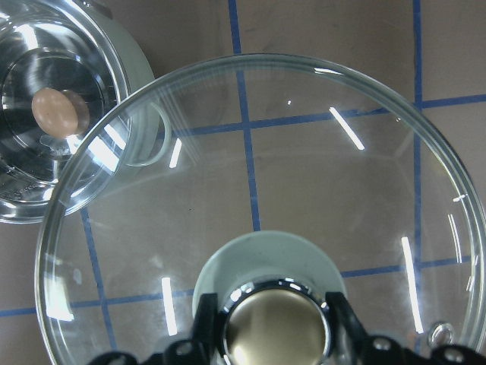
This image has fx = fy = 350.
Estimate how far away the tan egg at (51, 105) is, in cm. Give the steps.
True size ~ 5.9 cm
Endpoints: (44, 88), (65, 137)
Size in the image = sqrt((65 - 44)**2 + (137 - 88)**2) = 53 px
Distance = focal length * true size / size in the image = 350 * 5.9 / 53 = 39.0 cm
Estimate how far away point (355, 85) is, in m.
0.194
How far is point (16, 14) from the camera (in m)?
0.374
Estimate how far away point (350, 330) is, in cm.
12.2
